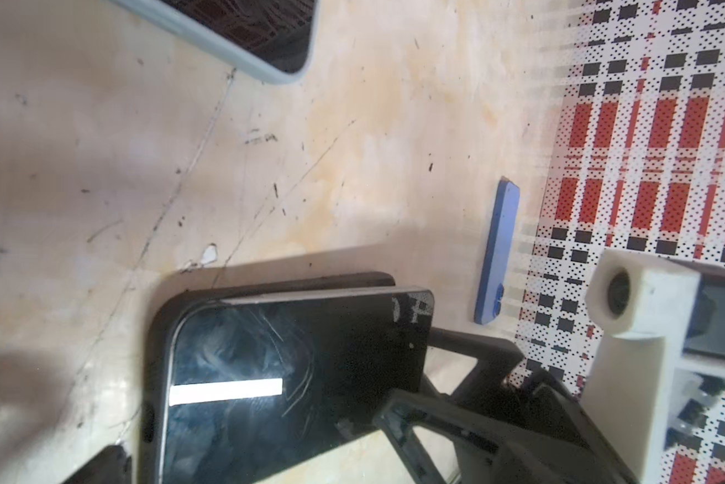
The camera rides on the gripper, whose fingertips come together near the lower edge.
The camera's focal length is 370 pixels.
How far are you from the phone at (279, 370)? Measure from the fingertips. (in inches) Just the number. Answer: 2.2
